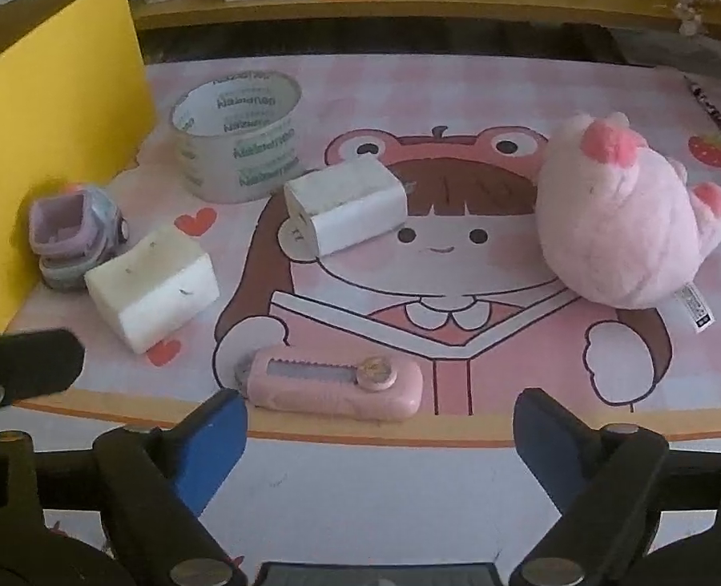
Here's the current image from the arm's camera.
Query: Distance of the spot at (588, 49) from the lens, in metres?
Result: 0.561m.
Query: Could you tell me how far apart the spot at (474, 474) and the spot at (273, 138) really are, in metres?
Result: 0.202m.
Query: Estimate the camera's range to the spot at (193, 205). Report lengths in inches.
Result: 13.2in.
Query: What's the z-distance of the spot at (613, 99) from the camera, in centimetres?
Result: 39.3cm.
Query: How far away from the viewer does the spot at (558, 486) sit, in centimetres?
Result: 10.0cm.
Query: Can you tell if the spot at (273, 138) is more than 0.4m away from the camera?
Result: No.
